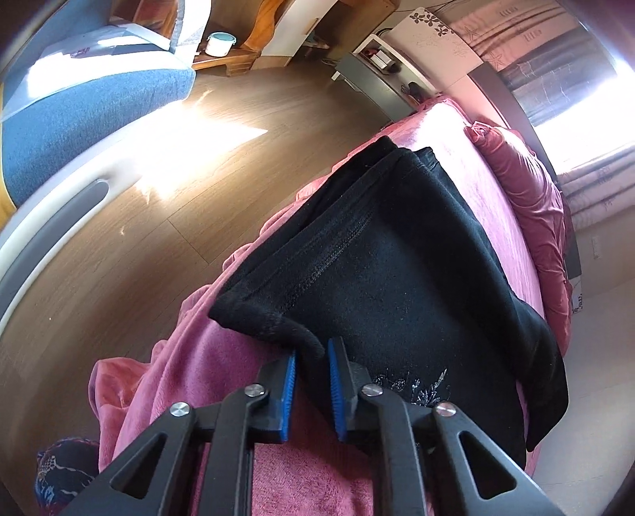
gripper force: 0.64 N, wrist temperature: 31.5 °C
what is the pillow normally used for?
resting your head on

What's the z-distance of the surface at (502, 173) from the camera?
Depth: 0.699 m.

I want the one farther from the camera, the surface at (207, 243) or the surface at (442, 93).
My answer is the surface at (442, 93).

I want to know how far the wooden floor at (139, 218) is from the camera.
0.486 m from the camera.

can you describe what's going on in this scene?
a gripper with two dark jaws is reaching over a bed in a sunlit bedroom, where a dark piece of clothing is laid out. there's a curtained window on the right, and some blue seating and furniture across the room.

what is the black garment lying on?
the pink bedding on the bed

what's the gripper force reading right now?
the gripper force is reading 0.64 N.

